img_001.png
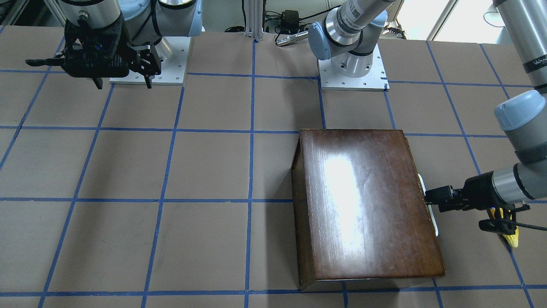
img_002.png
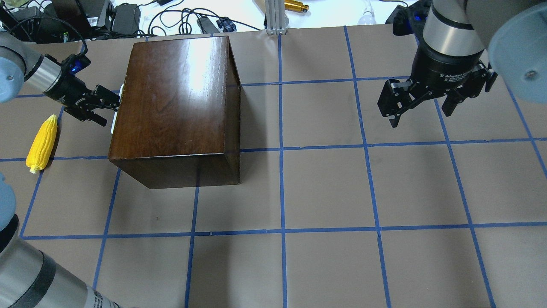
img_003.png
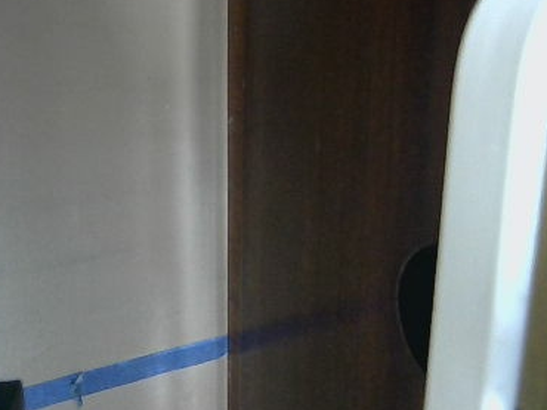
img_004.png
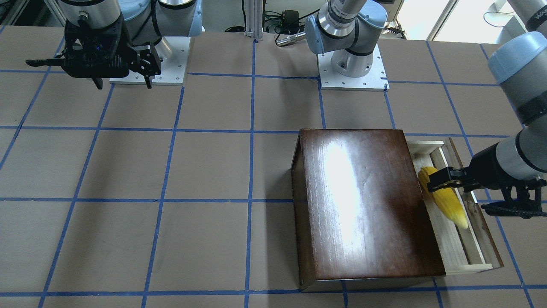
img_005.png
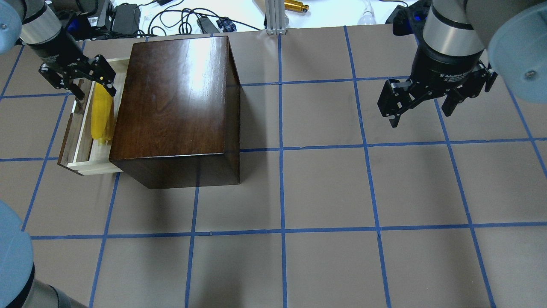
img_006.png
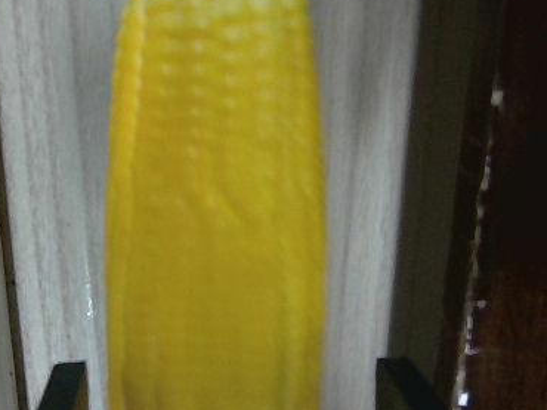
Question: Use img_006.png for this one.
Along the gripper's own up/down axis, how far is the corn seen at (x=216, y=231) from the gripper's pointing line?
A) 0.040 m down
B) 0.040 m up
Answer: B

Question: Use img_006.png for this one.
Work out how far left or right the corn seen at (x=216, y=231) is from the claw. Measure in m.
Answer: 0.004 m left

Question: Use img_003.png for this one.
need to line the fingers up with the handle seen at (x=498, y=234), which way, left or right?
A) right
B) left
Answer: A

